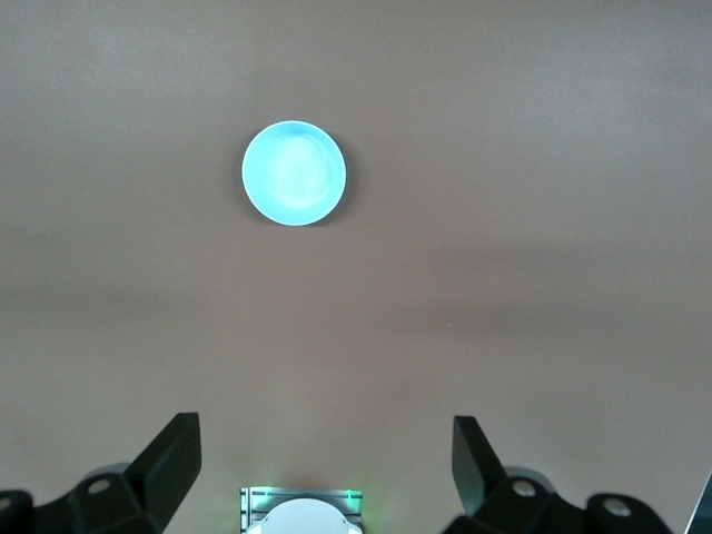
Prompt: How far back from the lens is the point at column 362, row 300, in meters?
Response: ~0.591 m

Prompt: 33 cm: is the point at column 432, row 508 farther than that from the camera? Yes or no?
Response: yes

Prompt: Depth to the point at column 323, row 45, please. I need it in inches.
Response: ~19.6 in

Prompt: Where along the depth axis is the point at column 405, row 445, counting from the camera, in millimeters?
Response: ~663 mm

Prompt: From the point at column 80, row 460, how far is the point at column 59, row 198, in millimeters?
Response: ~400 mm

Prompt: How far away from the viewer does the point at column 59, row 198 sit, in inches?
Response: ~21.1 in

